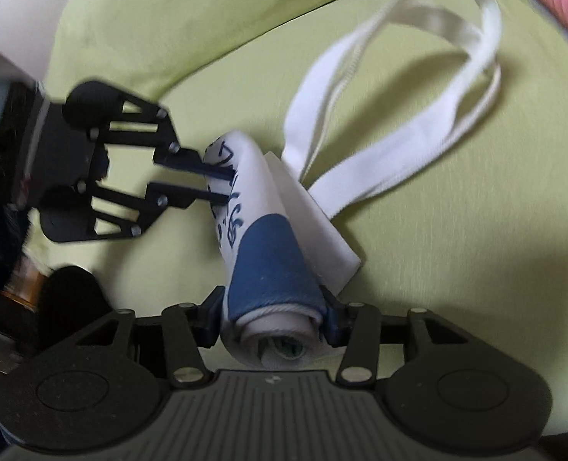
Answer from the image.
How far away from the viewer does pixel <132, 47> sit?
[a] 182.1cm
[b] 101.5cm
[c] 56.6cm
[d] 31.6cm
=> c
Pixel <435, 284> closer than pixel <225, 376>?
[a] No
[b] Yes
=> a
Distance between pixel <201, 106> and pixel <71, 216> please
[a] 75.7cm
[b] 35.3cm
=> b
Verify: pixel <277, 128> has smaller depth from the camera than pixel <201, 106>.
[a] Yes
[b] No
=> a
